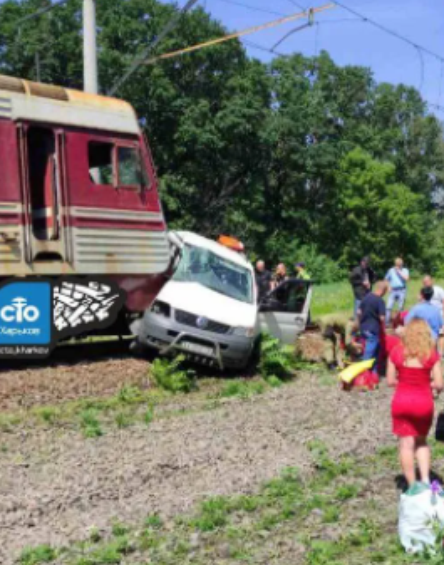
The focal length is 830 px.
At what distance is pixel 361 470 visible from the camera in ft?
26.8

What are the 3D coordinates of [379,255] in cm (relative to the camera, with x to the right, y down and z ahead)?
(1208, -205, 6349)

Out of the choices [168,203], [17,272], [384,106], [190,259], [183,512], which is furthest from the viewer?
[384,106]

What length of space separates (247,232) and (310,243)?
33.2 feet

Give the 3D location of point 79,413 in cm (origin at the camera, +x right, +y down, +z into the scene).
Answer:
(-176, 162, 1029)

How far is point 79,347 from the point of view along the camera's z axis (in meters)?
13.6

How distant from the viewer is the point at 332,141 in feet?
198

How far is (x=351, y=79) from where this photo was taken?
70.0 meters

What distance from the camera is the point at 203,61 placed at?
47.3 m

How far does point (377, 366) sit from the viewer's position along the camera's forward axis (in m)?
13.7

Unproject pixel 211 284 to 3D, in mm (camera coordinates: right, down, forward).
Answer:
(-162, 28, 13559)

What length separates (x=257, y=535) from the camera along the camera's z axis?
6.36 m

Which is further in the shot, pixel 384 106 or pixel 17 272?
pixel 384 106

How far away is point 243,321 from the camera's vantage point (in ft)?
43.1

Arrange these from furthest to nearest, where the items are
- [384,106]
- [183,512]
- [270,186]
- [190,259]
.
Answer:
[384,106], [270,186], [190,259], [183,512]

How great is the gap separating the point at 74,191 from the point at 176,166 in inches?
1345

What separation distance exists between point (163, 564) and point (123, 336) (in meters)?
8.20

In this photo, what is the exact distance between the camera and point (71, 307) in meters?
12.2

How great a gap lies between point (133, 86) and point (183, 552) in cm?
3976

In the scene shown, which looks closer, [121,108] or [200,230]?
[121,108]

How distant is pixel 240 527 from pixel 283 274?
11.9 metres

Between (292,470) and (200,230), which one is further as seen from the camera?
(200,230)

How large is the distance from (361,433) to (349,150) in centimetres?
5496
